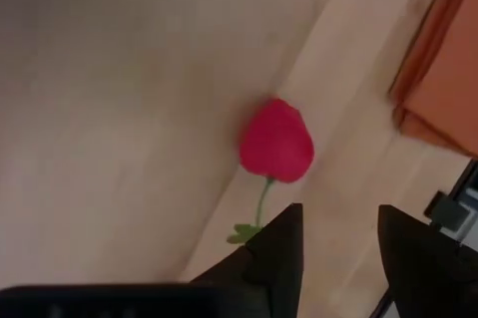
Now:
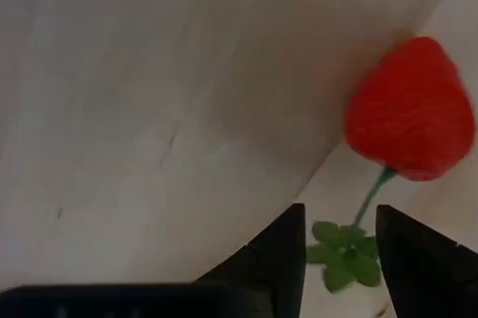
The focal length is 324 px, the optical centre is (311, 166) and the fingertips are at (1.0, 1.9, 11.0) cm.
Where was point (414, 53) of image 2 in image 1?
[274, 106]
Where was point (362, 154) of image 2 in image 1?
[251, 171]
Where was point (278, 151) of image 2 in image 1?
[199, 176]
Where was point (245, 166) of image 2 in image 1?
[177, 190]
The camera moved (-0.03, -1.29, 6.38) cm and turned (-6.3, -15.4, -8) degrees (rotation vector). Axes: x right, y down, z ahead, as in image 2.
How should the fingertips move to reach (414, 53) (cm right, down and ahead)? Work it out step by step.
In image 1: (274, 106)
Lens distortion: small
Corrected for the turn = (274, 106) rotated by (6.3, 15.4, 8) degrees = (373, 69)
Shift in x = 373 - 414 = -41 px
Pixels from centre = 373 - 311 = 62 px
Depth = (focal length * move right - pixels from centre * move ahead) / shift = (324 * (-0.03) - 62 * 6.38) / (-41) = (-9.72 - 395.56) / (-41) = -405.28 / (-41) = 9.9 cm
Right of the camera = (x - centre x) * depth / focal length = (414 - 311) * 9.9 / 324 = 3.1 cm
Down from the camera = (y - centre y) * depth / focal length = (53 - 166) * 9.9 / 324 = -3.5 cm
Offset = (right, down, depth) - fingertips = (3.1, -3.5, 9.9) - (1.0, 1.9, 11.0) = (2.1, -5.4, -1.1) cm
Is that point where the fingertips would close? no
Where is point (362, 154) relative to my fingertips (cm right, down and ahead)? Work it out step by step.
In image 1: (251, 171)
Lens distortion: small
Corrected for the turn = (251, 171) rotated by (6.3, 15.4, 8) degrees = (341, 133)
Shift in x = 341 - 362 = -21 px
Pixels from centre = 341 - 311 = 30 px
Depth = (focal length * move right - pixels from centre * move ahead) / shift = (324 * (-0.03) - 30 * 6.38) / (-21) = (-9.72 - 191.4) / (-21) = -201.12 / (-21) = 9.6 cm
Right of the camera = (x - centre x) * depth / focal length = (362 - 311) * 9.6 / 324 = 1.5 cm
Down from the camera = (y - centre y) * depth / focal length = (154 - 166) * 9.6 / 324 = -0.4 cm
Offset = (right, down, depth) - fingertips = (1.5, -0.4, 9.6) - (1.0, 1.9, 11.0) = (0.5, -2.3, -1.4) cm
Is that point where the fingertips would close? no
